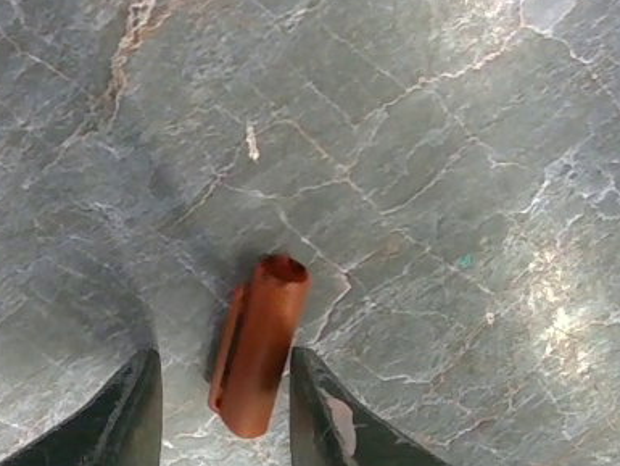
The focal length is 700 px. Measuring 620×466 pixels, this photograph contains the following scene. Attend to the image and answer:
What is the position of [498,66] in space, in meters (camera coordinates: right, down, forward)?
(0.033, -0.030, 0.132)

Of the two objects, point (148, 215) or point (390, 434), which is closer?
point (390, 434)

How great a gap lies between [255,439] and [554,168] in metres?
0.09

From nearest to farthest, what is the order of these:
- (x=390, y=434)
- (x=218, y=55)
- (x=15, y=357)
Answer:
(x=390, y=434) < (x=218, y=55) < (x=15, y=357)

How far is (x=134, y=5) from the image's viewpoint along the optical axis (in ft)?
0.36

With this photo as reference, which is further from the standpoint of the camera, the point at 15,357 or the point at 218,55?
the point at 15,357

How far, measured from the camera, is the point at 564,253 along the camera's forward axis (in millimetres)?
159

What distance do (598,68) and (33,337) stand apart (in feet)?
0.40

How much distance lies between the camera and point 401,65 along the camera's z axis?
127 millimetres

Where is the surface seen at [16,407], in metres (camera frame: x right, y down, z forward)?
(-0.065, 0.039, 0.147)

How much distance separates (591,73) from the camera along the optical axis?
137 millimetres

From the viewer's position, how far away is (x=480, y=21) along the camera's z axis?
4.99 inches

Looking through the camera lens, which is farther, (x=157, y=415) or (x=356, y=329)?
(x=356, y=329)

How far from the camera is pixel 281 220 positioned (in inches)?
5.42

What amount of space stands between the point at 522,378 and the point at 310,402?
84 mm

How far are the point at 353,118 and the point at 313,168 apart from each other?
12 millimetres

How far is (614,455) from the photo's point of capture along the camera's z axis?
0.665ft

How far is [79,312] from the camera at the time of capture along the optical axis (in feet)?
0.45

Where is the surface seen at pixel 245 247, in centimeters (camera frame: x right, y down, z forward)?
(-1.3, 0.3, 13.9)

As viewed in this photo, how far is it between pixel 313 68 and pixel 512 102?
3.9 centimetres

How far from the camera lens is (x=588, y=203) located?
0.503 ft

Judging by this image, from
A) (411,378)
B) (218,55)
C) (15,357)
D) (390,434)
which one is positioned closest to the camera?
(390,434)

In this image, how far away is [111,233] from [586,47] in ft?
0.31
